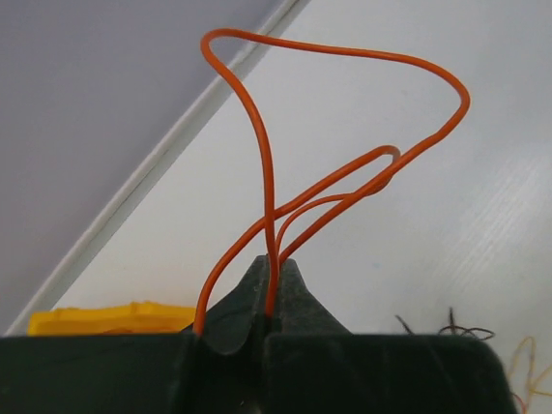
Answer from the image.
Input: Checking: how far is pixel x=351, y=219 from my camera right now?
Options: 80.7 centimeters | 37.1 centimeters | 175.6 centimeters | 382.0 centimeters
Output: 37.1 centimeters
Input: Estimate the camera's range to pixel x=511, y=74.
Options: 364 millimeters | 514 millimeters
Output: 364 millimeters
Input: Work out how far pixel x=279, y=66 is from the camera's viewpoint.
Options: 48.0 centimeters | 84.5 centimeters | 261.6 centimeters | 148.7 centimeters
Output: 48.0 centimeters
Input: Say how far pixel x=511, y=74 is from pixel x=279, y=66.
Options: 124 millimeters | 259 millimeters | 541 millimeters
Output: 259 millimeters
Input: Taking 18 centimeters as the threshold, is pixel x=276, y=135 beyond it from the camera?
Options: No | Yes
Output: Yes
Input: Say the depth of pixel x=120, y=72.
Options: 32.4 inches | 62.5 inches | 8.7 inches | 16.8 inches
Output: 16.8 inches
